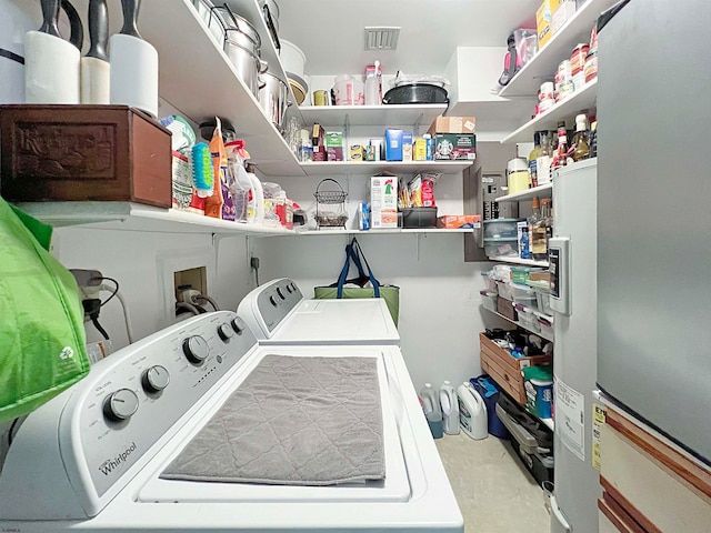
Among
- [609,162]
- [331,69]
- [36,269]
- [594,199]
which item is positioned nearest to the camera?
[36,269]

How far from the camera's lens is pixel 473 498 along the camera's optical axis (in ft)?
5.71

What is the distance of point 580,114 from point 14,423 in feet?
6.73

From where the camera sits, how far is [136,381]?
60 centimetres

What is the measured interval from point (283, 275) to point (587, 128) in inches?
77.1

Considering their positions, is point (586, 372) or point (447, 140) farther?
point (447, 140)

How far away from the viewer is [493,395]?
2270 millimetres

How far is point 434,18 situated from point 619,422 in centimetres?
204

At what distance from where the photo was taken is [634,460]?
0.74 meters

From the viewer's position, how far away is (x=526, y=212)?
223 centimetres

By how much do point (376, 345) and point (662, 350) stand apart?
0.74 meters

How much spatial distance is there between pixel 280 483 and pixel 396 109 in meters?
2.08

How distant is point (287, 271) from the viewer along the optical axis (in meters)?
2.48

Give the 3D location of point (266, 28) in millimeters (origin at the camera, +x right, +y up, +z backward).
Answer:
(-333, 887, -1249)

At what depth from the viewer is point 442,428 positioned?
90.3 inches

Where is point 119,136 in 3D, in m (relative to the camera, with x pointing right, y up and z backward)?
(-0.31, 0.17, -0.44)

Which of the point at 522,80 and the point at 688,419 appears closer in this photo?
the point at 688,419

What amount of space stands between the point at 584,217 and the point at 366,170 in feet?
4.80

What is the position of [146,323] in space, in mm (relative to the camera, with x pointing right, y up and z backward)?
(-628, -172, -1007)

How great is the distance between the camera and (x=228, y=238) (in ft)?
5.62

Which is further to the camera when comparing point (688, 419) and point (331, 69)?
point (331, 69)

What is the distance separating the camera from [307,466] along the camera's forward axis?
53cm

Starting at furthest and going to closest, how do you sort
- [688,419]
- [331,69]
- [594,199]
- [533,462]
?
[331,69], [533,462], [594,199], [688,419]
